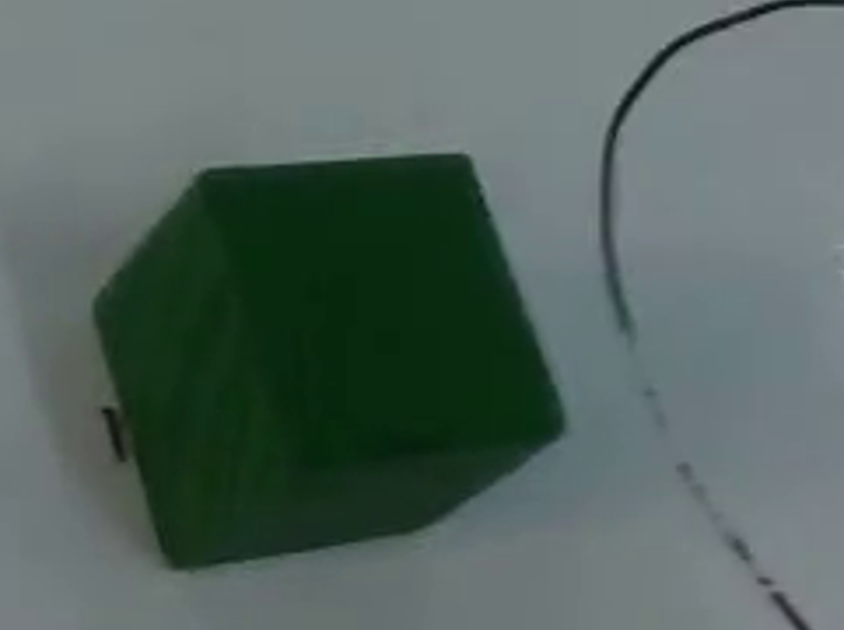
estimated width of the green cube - 0.066m.
